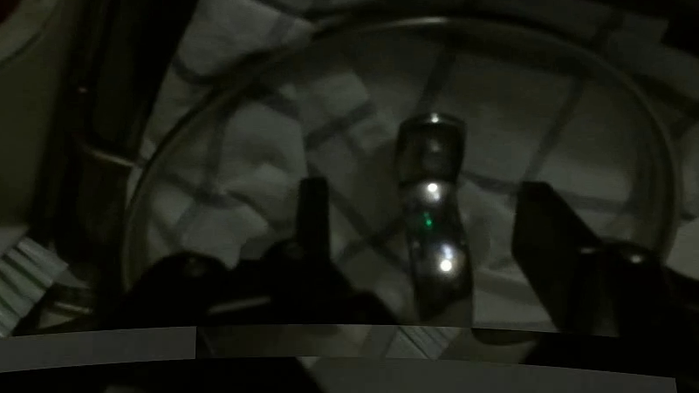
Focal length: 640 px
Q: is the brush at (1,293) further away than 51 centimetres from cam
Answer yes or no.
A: no
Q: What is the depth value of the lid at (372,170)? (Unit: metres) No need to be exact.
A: approximately 0.18 metres
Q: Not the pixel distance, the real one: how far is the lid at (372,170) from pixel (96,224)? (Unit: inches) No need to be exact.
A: approximately 4 inches
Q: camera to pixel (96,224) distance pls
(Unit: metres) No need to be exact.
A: approximately 0.23 metres
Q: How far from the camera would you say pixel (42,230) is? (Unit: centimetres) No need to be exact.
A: approximately 23 centimetres
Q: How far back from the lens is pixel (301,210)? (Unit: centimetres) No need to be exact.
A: approximately 15 centimetres
